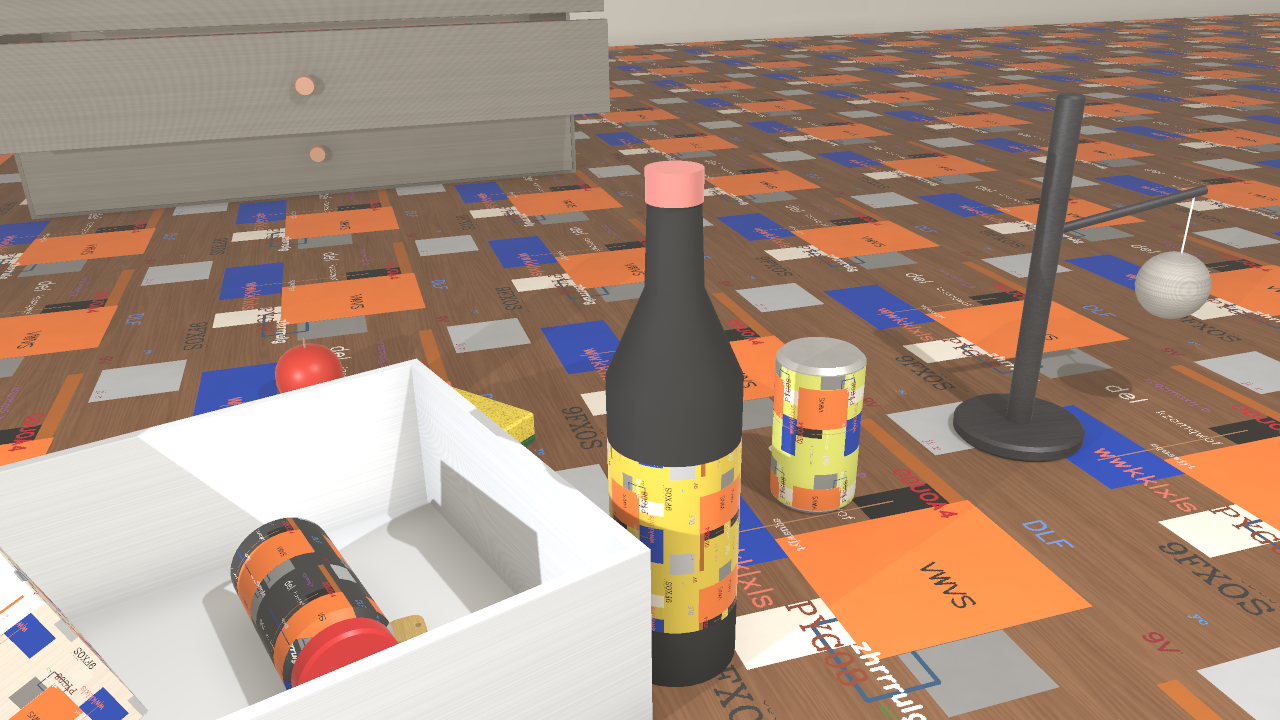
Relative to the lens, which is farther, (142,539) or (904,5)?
(904,5)

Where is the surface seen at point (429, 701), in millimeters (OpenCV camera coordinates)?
(-97, 157, 445)

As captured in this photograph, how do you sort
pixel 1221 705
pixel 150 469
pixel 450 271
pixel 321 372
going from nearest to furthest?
pixel 1221 705, pixel 150 469, pixel 321 372, pixel 450 271

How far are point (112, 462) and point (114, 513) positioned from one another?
0.119 ft

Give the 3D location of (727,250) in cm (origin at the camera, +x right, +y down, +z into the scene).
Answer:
(12.1, -15.2, 134.5)

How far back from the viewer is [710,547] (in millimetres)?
540

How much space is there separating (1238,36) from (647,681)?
412.2cm

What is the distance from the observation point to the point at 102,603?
0.640m

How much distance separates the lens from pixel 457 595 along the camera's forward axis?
2.138 feet

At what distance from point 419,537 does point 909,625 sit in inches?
13.77

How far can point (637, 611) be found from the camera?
19.96 inches

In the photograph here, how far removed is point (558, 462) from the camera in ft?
2.683

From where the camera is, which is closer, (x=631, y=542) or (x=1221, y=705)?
(x=631, y=542)

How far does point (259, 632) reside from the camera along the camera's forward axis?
0.568 meters

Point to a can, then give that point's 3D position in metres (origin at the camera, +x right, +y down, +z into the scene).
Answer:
(816, 423), at (0.128, 0.046, 0.706)

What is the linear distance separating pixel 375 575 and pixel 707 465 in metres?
0.285

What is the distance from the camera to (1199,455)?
814 millimetres

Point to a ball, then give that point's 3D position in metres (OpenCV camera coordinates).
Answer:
[1173,285], at (0.435, -0.061, 0.792)

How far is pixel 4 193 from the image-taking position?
1.700 meters
